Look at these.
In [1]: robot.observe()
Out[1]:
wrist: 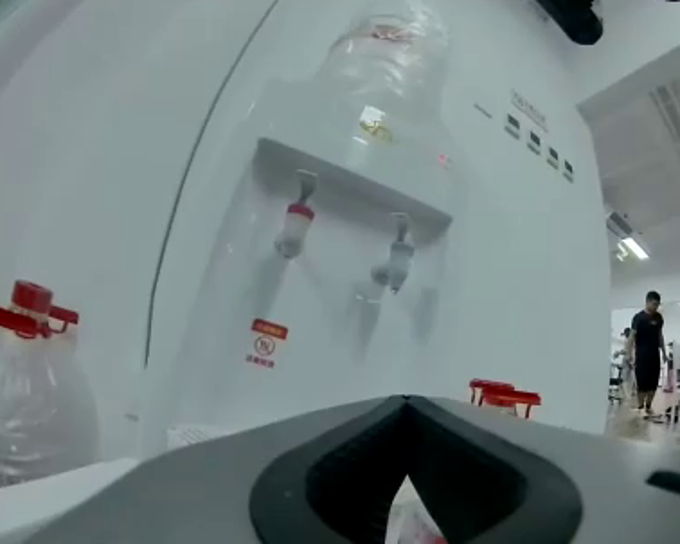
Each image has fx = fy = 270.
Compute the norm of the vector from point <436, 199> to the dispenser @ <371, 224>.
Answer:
approximately 8.6 cm
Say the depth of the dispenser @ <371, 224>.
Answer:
approximately 31.8 cm
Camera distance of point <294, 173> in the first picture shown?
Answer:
approximately 29.4 cm
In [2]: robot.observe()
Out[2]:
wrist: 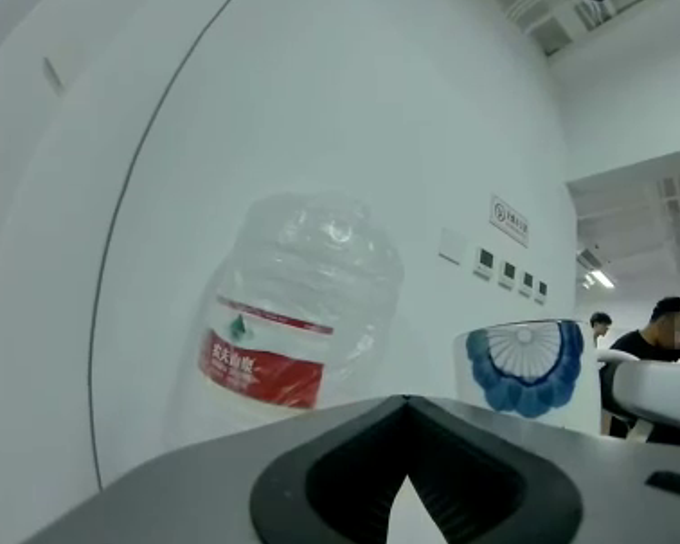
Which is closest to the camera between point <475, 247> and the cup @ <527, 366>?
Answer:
the cup @ <527, 366>
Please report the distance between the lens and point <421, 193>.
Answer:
approximately 69.7 cm
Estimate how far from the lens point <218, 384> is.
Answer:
approximately 30.1 cm
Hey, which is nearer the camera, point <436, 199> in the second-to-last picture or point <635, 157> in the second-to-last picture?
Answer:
point <436, 199> in the second-to-last picture
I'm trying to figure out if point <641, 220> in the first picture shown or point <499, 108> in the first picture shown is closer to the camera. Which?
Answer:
point <499, 108> in the first picture shown
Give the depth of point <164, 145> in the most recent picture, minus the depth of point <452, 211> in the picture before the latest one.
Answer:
14.7 cm
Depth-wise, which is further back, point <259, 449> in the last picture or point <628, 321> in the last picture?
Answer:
point <628, 321> in the last picture
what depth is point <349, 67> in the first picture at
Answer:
approximately 38.8 cm
